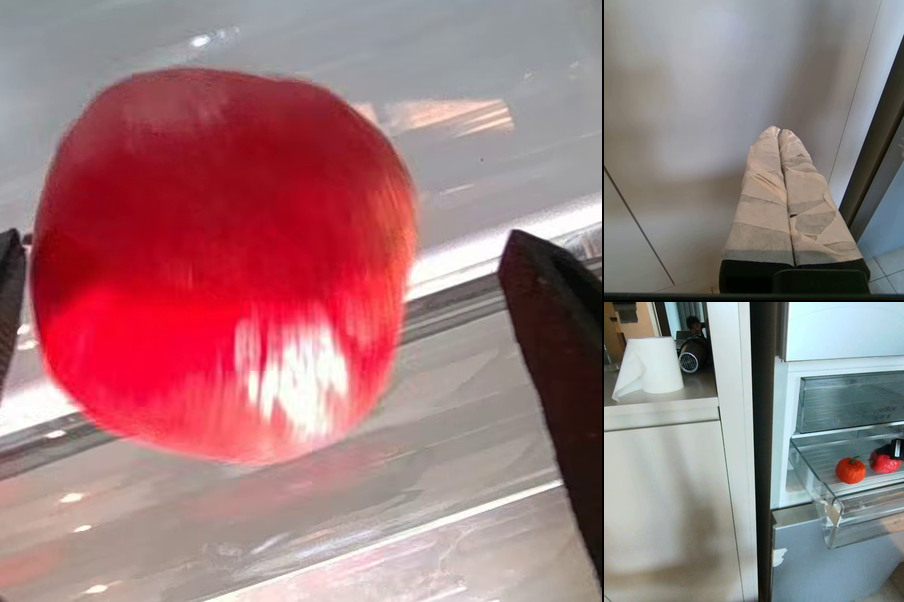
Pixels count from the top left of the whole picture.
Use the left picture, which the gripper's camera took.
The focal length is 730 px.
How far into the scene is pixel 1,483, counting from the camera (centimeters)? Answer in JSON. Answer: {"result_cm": 24.1}
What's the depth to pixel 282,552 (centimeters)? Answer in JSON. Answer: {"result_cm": 24.4}
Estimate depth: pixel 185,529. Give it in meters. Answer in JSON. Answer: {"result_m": 0.242}
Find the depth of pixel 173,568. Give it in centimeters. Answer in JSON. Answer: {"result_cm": 24.1}
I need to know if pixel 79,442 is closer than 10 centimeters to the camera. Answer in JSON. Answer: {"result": false}
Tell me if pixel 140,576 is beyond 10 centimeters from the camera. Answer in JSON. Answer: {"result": true}
